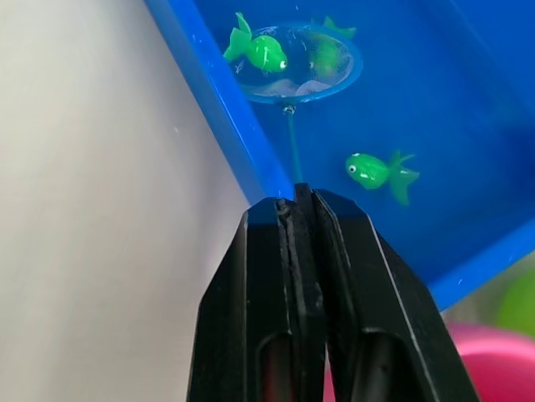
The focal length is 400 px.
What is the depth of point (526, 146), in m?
0.23
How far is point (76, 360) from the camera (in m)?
0.18
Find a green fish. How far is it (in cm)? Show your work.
Pixel: (260, 50)
Opposite edges: (230, 35), (284, 53)
Size in the image = sqrt((284 - 230)^2 + (53 - 35)^2) = 57 px
Actual size: about 3.1 cm
Distance = focal length * actual size / size in the image = 400 * 3.1 / 57 = 21.8 cm
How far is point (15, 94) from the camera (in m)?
0.21
